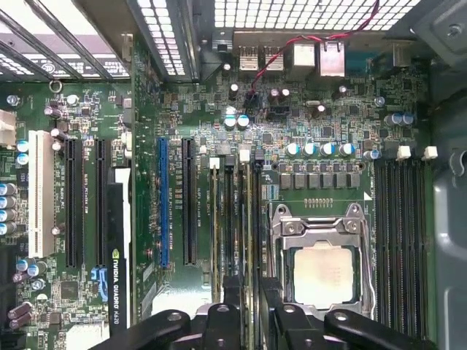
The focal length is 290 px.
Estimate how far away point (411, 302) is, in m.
0.215
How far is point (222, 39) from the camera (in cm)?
18.8
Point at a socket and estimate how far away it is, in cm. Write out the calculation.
Location: (322, 274)
Edges: (273, 263), (369, 256)
Apparent span = sqrt((369 - 273)^2 + (263 - 256)^2) = 96 px
Actual span: about 7.1 cm
Depth = focal length * actual span / apparent span = 290 * 7.1 / 96 = 21.4 cm
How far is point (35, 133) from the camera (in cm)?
19.3
